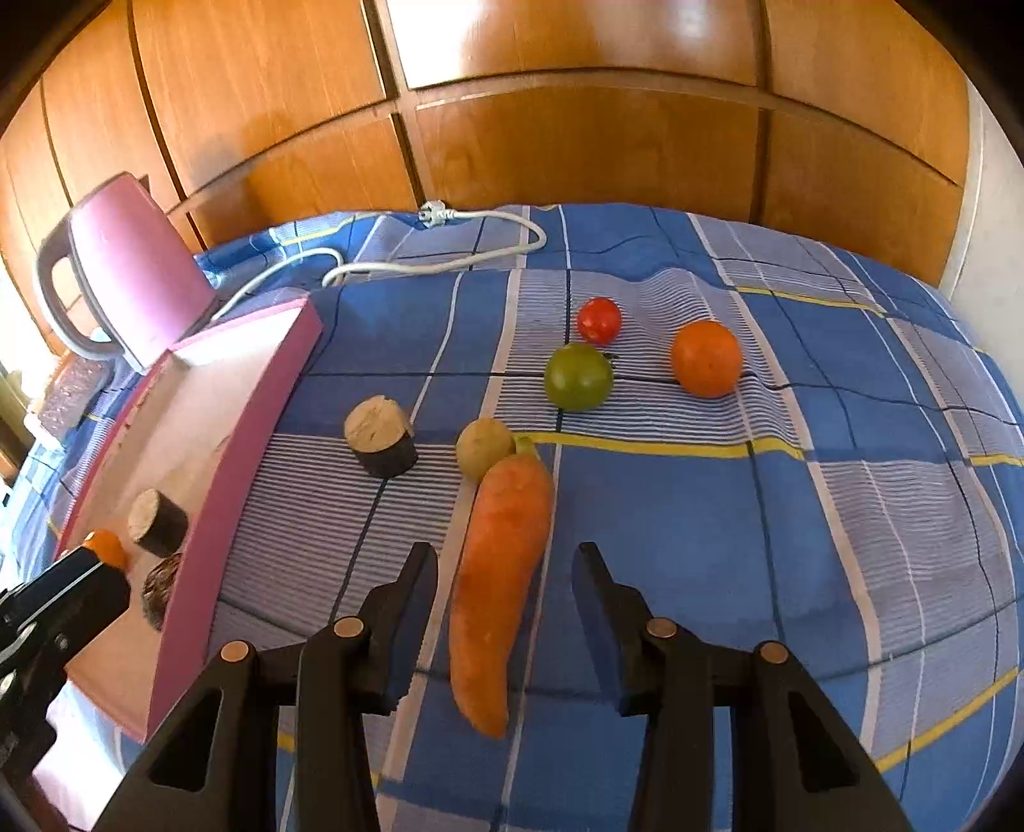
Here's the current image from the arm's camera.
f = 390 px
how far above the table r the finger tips 1.8 cm
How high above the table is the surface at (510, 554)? 2.0 cm
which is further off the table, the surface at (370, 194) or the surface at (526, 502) the surface at (370, 194)
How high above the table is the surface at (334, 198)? 6.9 cm
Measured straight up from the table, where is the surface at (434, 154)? 9.3 cm
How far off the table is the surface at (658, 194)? 3.1 cm
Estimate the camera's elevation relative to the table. 14.0 cm
